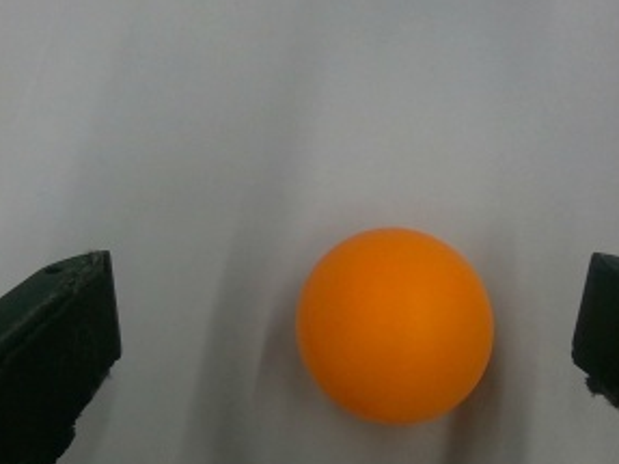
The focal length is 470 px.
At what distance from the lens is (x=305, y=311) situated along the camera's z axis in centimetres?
9.4

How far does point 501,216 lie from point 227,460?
94 millimetres

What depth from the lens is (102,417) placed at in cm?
12.1

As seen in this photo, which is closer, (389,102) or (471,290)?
(471,290)

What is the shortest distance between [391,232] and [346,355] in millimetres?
26

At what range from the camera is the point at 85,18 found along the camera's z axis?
154 millimetres

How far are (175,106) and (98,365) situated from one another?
3.52 inches

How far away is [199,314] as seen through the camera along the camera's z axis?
0.413 ft

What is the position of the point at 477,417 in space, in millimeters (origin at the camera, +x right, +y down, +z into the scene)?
(41, 45, 113)

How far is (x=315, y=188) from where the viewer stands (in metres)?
0.13

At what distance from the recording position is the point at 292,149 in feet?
0.44

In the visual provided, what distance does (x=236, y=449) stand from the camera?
11.6 centimetres

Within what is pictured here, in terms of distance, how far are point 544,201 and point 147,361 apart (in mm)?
114

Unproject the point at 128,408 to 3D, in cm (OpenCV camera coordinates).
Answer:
(-4.8, 4.6, 12.1)

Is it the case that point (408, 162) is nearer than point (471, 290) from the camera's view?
No

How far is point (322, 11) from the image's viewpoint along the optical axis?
146 millimetres

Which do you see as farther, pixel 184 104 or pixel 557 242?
pixel 184 104

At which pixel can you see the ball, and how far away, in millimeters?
[395, 326], 84 millimeters
